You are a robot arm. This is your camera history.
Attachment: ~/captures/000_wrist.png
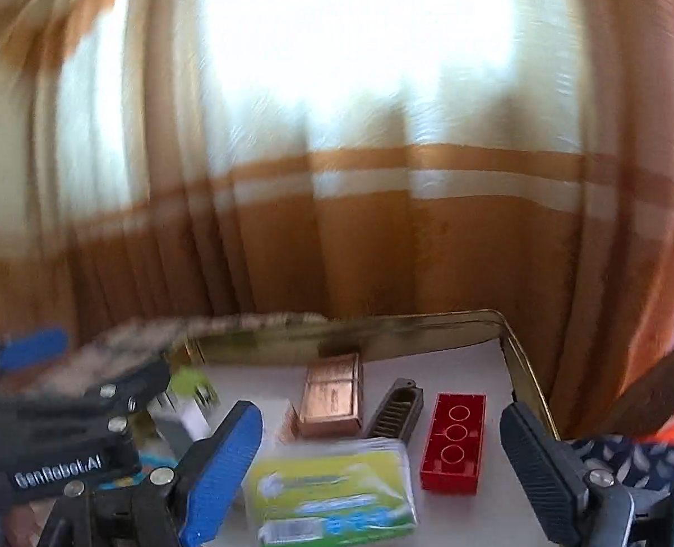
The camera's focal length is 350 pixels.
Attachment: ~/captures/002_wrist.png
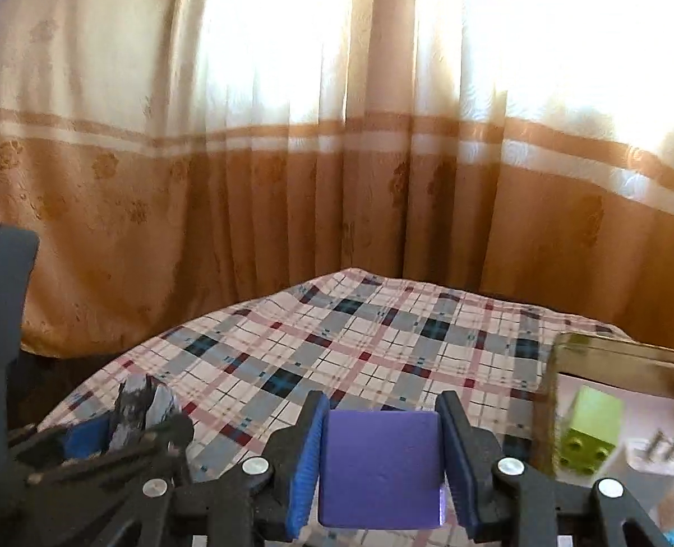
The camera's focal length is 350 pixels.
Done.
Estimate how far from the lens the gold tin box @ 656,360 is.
It's about 16.2 cm away.
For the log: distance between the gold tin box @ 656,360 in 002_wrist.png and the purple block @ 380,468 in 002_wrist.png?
Roughly 22.8 cm in a straight line.
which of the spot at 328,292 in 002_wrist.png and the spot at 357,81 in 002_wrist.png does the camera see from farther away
The spot at 357,81 in 002_wrist.png is the farther one.
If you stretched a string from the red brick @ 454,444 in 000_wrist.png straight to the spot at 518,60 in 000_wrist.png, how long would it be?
They're about 45.3 cm apart.
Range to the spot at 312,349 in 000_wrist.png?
The camera is 29.4 cm from the spot at 312,349 in 000_wrist.png.
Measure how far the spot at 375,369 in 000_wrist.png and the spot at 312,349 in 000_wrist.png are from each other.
~5.8 cm
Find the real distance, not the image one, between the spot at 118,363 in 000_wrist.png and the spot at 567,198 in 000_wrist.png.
Best guess: 57.6 cm.
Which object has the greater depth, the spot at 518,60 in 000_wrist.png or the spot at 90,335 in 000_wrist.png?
The spot at 90,335 in 000_wrist.png is deeper.
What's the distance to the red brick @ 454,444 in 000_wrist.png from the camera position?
Approximately 16.7 cm.
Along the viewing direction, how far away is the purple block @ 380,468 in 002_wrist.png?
Roughly 9.1 cm from the viewpoint.
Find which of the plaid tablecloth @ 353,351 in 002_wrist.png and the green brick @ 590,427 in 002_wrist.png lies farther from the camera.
The plaid tablecloth is the farther one.
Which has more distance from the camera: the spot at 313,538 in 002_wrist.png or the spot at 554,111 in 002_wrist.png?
The spot at 554,111 in 002_wrist.png is more distant.
